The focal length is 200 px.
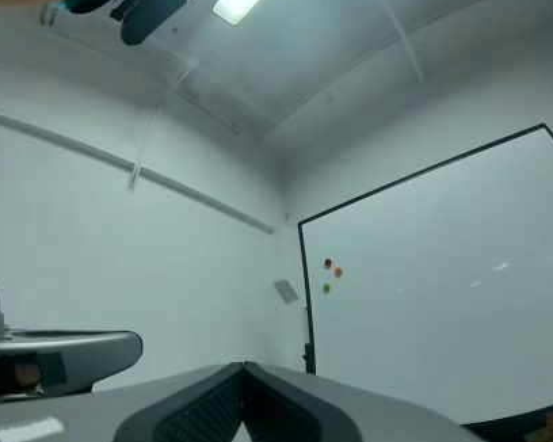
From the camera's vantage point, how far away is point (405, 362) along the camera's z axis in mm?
497

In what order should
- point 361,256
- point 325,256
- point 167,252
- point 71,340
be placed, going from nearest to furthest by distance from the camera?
point 71,340, point 361,256, point 325,256, point 167,252

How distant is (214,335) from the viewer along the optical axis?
103.8 cm

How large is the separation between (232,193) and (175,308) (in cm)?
98.9

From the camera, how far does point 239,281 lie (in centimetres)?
136.5

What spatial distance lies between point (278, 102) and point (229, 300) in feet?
6.18

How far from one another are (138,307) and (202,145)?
1.31 metres

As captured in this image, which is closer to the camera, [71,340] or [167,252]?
[71,340]

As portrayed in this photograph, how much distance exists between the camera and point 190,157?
1.45m

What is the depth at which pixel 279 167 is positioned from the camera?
2336mm

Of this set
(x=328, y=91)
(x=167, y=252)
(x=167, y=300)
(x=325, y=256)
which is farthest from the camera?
(x=328, y=91)

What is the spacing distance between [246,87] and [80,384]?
7.348 ft

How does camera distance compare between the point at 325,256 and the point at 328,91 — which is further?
the point at 328,91

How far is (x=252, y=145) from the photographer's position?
2.12m

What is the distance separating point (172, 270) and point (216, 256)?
33.0 centimetres

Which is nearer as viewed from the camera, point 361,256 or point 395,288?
point 395,288

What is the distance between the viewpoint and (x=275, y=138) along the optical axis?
7.095 ft

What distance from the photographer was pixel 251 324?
1.27 meters

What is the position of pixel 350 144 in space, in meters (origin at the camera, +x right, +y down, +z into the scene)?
(0.676, -0.713, 1.861)

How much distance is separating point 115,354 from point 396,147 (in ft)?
6.27

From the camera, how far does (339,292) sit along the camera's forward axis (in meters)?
0.74

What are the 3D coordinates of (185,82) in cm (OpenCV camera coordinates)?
(-75.8, -126.5, 159.9)

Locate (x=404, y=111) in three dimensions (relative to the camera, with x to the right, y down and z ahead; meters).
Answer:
(1.082, -0.955, 1.580)
